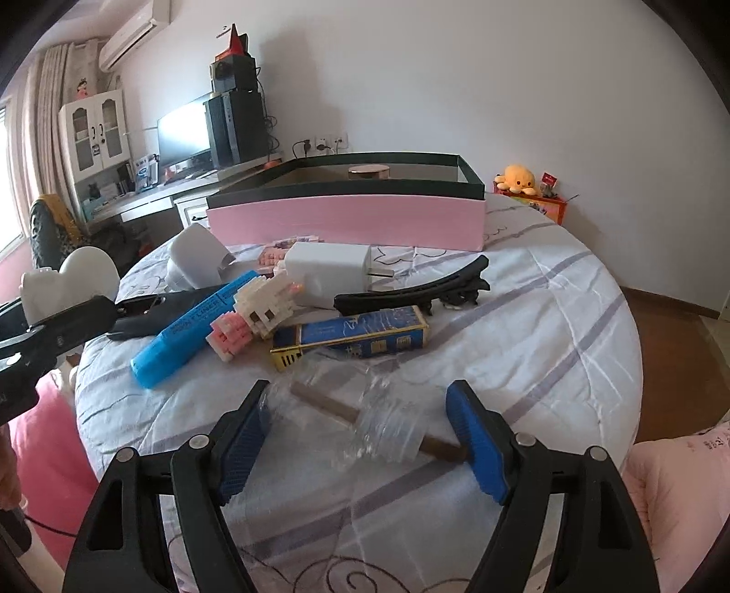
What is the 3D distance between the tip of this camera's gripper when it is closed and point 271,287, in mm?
65

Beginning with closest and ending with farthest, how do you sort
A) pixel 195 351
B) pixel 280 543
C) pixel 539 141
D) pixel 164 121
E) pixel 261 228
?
pixel 280 543 → pixel 195 351 → pixel 261 228 → pixel 539 141 → pixel 164 121

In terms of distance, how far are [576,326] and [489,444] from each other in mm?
119

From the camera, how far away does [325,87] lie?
1038 mm

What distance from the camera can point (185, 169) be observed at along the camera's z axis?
1372mm

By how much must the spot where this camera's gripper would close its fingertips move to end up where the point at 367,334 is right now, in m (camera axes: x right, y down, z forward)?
(0.003, -0.026, 0.004)

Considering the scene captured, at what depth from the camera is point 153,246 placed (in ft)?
6.320

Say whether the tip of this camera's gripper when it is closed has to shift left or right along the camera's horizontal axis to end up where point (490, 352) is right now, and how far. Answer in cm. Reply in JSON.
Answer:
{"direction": "right", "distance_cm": 6.5}

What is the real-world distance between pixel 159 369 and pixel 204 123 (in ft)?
5.278

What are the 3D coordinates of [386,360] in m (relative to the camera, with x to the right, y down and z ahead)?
(0.013, 0.023, 0.134)

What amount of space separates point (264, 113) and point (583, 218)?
5.754 ft

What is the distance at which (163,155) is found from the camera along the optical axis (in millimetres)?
1238

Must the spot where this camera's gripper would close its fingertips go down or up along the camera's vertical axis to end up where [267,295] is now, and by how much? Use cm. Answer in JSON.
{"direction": "up", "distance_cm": 4.5}

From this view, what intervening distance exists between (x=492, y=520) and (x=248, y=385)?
119 mm

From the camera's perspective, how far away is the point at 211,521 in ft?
0.140

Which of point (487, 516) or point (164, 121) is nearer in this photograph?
point (487, 516)

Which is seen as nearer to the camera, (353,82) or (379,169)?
(379,169)

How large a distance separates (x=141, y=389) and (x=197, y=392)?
0.142 ft

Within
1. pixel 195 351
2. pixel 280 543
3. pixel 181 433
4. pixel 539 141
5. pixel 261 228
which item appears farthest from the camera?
pixel 539 141

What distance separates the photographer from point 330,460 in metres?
0.093

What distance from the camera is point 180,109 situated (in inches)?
41.32

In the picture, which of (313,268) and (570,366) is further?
(313,268)

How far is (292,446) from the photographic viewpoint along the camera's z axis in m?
0.098

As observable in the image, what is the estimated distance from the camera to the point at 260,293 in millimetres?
128

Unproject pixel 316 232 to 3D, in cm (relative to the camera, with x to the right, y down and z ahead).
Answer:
(-3.9, -7.3, 24.7)

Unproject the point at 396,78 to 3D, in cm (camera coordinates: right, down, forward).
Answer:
(17.1, -107.4, 95.0)

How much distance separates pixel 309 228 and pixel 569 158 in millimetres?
1444
